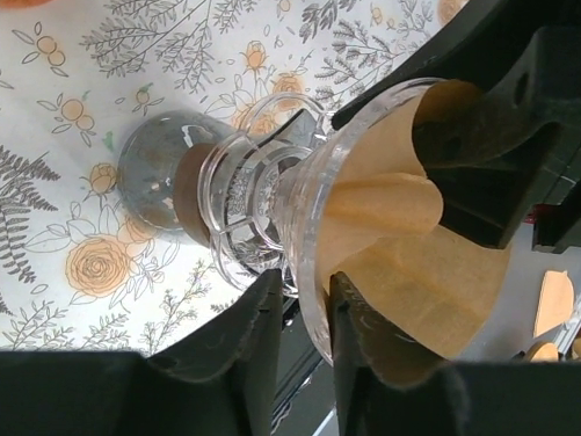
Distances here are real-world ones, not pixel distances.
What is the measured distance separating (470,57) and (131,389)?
144mm

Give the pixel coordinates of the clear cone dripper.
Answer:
[309,217]

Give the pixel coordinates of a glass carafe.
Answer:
[164, 159]

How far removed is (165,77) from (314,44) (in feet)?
0.426

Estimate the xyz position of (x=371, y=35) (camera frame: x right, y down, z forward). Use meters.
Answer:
(0.072, -0.162, 0.398)

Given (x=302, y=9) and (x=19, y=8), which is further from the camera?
(x=302, y=9)

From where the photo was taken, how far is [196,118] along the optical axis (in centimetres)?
31.8

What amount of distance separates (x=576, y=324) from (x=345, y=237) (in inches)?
34.95

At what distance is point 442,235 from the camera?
0.176 m

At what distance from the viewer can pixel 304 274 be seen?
5.34 inches

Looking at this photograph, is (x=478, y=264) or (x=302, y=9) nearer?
(x=478, y=264)

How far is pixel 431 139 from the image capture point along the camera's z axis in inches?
5.90

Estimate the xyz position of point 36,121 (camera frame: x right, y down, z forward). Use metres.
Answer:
(-0.145, -0.055, 0.262)

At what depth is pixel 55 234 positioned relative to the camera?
27.9 centimetres

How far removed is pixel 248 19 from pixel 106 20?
0.328 ft

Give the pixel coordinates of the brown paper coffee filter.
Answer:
(400, 240)

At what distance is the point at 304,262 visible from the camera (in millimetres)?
135

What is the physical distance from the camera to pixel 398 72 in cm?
16.9

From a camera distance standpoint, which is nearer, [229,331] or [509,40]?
[229,331]

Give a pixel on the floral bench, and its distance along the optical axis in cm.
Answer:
(7, 229), 26.4 cm

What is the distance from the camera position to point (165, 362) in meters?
0.074
